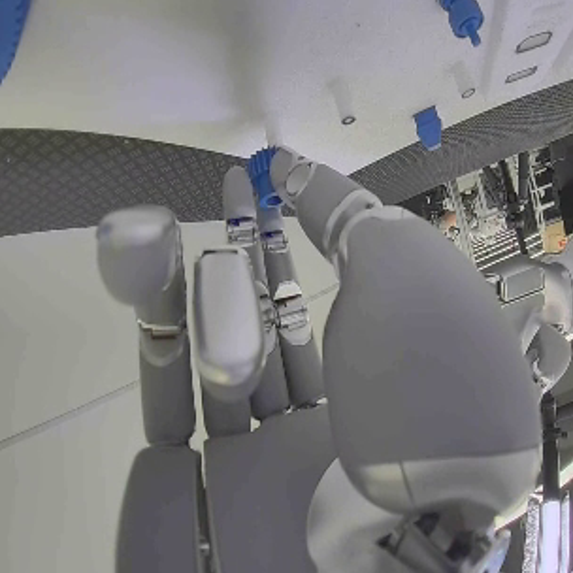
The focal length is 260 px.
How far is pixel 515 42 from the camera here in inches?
2.78

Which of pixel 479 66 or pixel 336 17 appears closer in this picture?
pixel 336 17

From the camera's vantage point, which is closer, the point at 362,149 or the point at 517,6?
the point at 517,6

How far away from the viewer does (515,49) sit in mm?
76

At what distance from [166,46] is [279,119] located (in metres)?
0.075

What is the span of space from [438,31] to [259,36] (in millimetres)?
82

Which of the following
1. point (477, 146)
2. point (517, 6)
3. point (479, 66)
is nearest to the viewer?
point (517, 6)

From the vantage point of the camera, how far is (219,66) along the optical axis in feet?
0.277

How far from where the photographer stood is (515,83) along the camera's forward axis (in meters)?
0.112

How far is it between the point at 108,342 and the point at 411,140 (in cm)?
88.3

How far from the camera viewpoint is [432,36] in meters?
0.081

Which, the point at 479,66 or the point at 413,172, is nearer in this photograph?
the point at 479,66

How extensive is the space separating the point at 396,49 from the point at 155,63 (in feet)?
0.342

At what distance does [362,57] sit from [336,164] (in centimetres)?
12.4

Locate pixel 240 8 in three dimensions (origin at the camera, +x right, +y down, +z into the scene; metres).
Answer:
(-0.018, -0.069, 0.062)

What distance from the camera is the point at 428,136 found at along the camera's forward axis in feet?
0.495

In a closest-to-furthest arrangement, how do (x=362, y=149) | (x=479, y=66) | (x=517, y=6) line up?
1. (x=517, y=6)
2. (x=479, y=66)
3. (x=362, y=149)

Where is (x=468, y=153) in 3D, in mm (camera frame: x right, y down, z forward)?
(270, -159, 295)

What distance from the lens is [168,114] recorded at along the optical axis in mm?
102

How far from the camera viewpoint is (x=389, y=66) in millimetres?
102

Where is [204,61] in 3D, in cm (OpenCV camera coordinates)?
(-3.4, -6.6, 8.0)

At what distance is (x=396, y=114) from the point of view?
0.151 m

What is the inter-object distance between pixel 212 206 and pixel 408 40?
0.205 metres
